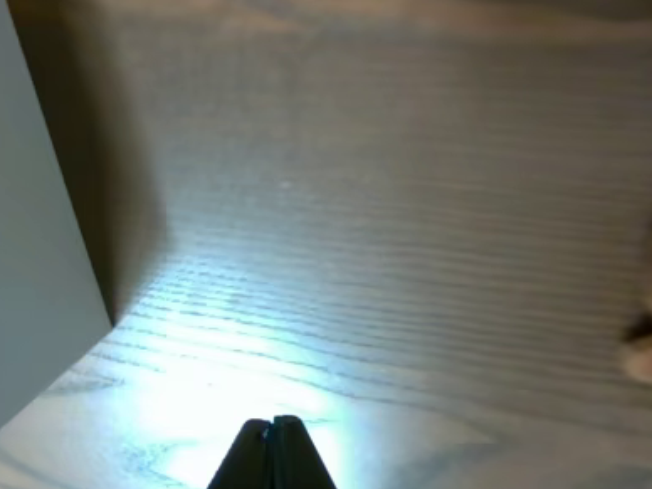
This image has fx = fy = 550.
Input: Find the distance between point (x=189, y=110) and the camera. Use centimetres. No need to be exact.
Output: 25 centimetres
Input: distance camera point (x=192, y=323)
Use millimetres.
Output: 267 millimetres
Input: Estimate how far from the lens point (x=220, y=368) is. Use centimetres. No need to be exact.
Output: 27 centimetres
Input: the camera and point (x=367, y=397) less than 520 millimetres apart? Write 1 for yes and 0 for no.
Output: 1
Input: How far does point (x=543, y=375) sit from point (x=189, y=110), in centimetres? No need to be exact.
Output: 21 centimetres
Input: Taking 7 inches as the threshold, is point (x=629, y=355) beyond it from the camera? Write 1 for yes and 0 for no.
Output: 1
